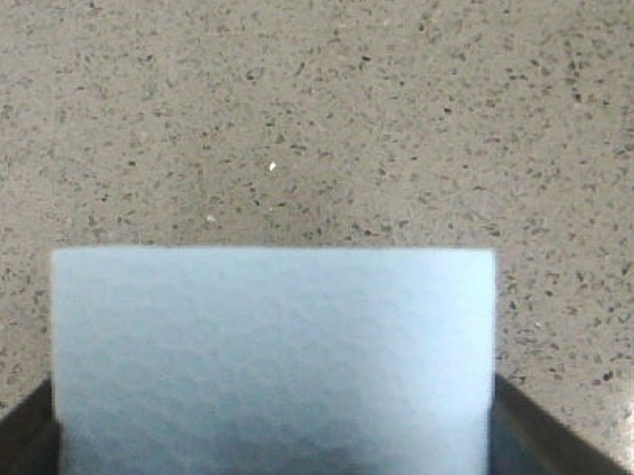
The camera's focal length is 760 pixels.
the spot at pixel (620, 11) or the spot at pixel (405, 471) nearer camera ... spot at pixel (405, 471)
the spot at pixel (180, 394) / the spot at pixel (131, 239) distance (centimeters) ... 17.2
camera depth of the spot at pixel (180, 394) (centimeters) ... 9.7
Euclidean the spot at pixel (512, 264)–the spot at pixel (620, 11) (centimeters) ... 9.2
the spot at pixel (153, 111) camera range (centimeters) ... 27.5
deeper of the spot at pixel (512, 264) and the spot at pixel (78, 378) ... spot at pixel (512, 264)
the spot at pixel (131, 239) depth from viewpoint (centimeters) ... 26.1
